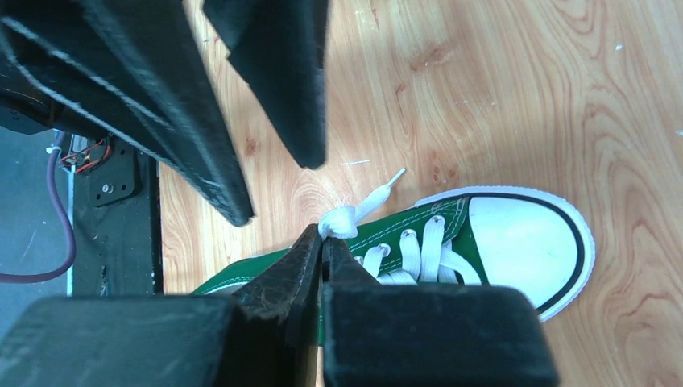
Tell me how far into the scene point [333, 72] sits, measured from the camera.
Approx. 11.6 inches
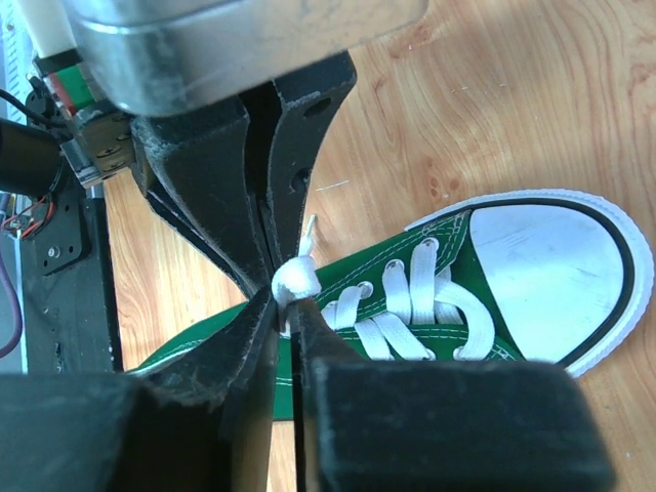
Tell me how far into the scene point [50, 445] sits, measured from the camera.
Approx. 1.2 inches
